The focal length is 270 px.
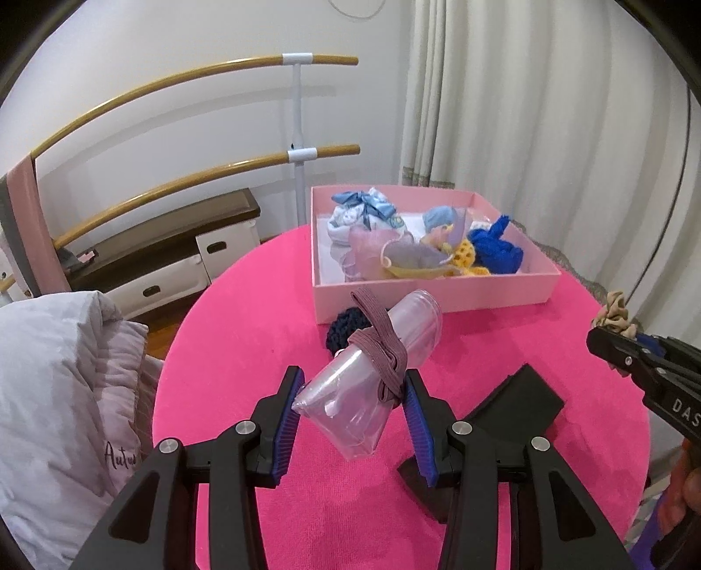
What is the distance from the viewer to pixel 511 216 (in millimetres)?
1111

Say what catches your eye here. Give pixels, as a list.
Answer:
- crinkly clear bag [368,366]

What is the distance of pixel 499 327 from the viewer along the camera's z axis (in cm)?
32.0

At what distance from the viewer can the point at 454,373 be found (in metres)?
0.273

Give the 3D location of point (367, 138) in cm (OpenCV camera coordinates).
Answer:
(5.9, -98.4, 148.3)

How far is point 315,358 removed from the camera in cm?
27.9

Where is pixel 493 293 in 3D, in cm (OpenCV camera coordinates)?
(16.2, -1.1, 30.7)

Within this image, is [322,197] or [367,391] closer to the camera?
[367,391]

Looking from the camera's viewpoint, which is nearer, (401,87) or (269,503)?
(269,503)

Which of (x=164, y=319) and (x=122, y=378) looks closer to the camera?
(x=122, y=378)

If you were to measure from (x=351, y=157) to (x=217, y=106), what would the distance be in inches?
33.23

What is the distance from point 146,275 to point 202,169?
591mm

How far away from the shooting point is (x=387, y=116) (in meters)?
1.423

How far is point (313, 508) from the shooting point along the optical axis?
17.4 centimetres

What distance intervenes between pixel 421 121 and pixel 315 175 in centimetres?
69.1

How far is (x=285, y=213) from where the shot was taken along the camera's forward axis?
5.145 ft

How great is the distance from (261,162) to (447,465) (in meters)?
1.224

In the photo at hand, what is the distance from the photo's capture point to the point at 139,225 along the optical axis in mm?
1093
